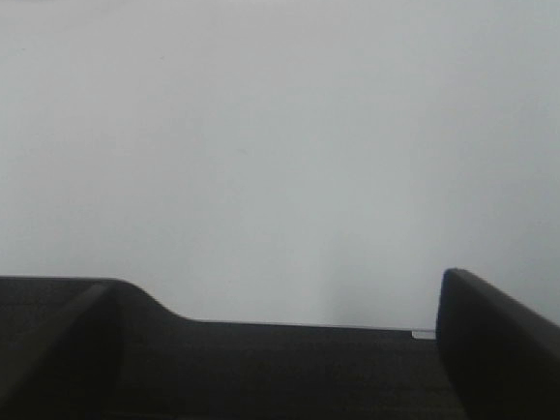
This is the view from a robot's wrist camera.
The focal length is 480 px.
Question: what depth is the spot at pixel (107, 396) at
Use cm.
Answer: About 11.3 cm

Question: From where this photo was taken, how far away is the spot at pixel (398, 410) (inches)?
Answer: About 11.2 in

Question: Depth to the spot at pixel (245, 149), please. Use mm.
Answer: About 331 mm

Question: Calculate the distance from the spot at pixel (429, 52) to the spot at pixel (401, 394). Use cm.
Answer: About 22.3 cm

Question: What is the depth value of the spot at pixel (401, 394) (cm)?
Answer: About 28.6 cm

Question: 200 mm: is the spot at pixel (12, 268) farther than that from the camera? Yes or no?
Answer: Yes

